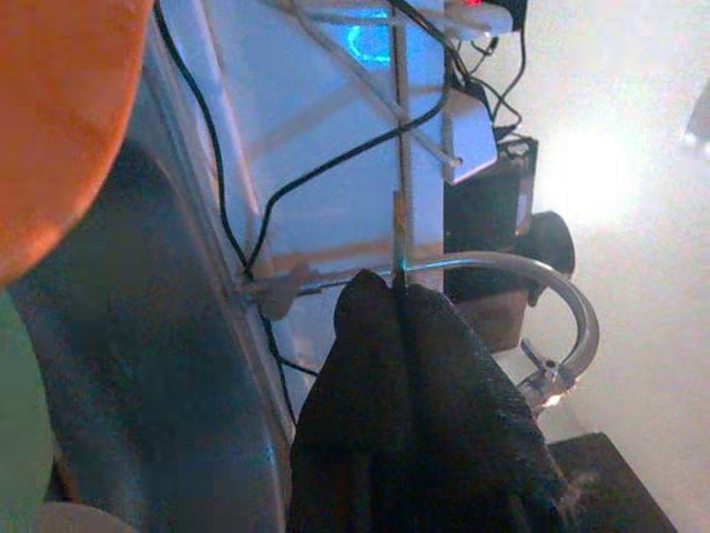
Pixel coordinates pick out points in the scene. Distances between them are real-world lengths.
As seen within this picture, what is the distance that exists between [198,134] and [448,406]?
409 mm

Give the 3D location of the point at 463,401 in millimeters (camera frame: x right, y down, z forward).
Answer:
(15, 19, 62)

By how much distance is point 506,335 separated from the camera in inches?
28.02

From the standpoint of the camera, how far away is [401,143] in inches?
17.91

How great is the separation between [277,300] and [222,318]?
0.189ft

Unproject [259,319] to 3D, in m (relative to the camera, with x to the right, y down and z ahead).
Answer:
(-0.124, 0.065, 0.559)

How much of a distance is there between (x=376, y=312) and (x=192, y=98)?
1.259 ft

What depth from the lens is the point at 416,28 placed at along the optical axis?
389 millimetres

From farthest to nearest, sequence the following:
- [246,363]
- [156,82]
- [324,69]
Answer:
[246,363] > [324,69] > [156,82]

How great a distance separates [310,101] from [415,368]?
1.272 ft

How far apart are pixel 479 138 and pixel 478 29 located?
0.319 ft

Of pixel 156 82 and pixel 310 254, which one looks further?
pixel 310 254

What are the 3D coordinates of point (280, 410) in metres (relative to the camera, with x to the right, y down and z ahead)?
(-0.104, 0.191, 0.595)

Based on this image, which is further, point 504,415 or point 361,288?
point 361,288

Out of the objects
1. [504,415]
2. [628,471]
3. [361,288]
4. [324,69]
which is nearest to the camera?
[504,415]

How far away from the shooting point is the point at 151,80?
1.052 ft

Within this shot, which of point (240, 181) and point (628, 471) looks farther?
point (628, 471)

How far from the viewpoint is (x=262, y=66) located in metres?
0.40

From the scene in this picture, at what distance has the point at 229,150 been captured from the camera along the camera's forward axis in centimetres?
43.4

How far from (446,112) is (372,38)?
98mm

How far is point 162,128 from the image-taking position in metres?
0.33

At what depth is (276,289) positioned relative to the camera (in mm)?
454

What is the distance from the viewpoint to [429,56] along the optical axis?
405mm
